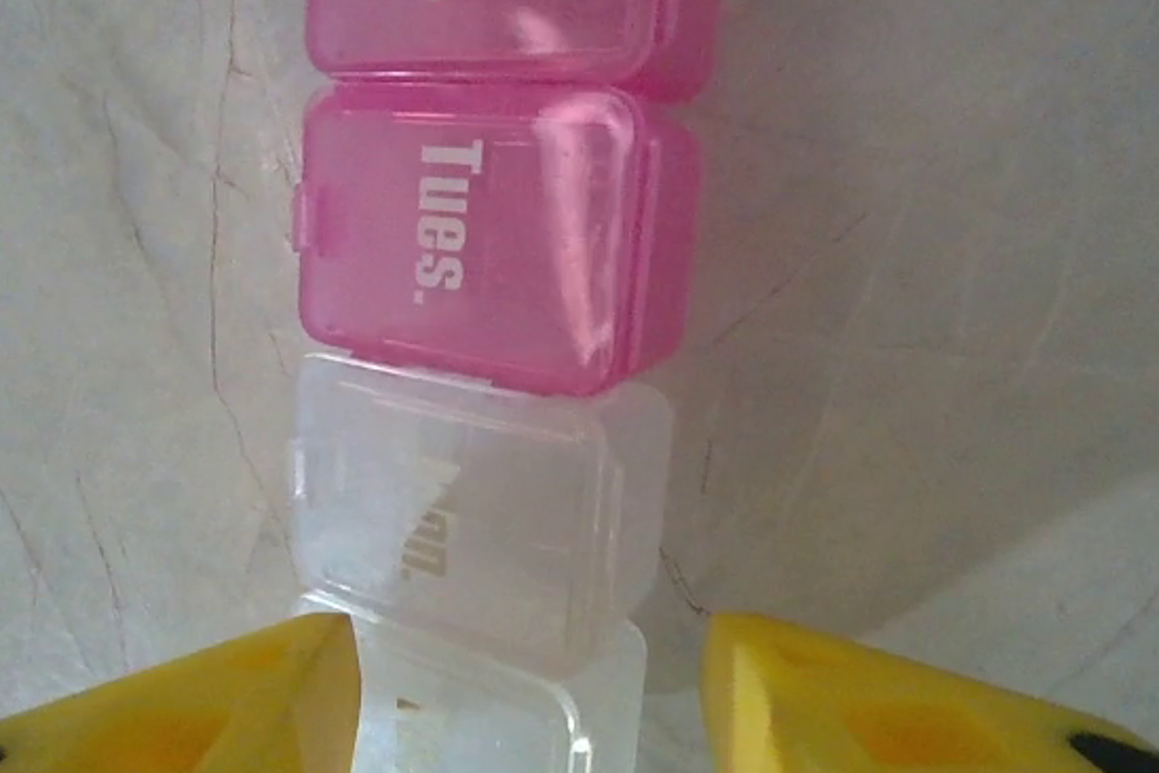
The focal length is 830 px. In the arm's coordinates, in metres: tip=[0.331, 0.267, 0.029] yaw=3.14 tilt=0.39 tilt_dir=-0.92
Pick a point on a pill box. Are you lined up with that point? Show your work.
Pill box: pixel (488, 241)
Going straight down, the gripper lands at: (531, 660)
Error right in the picture ~ -0.002 m
Error up in the picture ~ 0.046 m
Picture right, in the arm's axes = (cos(yaw), sin(yaw)) = (cos(3.14), sin(3.14)) = (-1.000, 0.002)
Picture up, in the arm's axes = (-sin(yaw), cos(yaw)) = (-0.002, -1.000)
Move = error right * picture right + error up * picture up = -0.002 * (-1.000, 0.002) + 0.046 * (-0.002, -1.000) = (0.002, -0.046) m
Target = tip + move = (0.331, 0.267) + (0.002, -0.046) = (0.333, 0.221) m
Length of the move = sqrt(0.002**2 + (-0.046)**2) = 0.046 m
Lined up (within 0.02 m)? 0.046 >= 0.02, so no
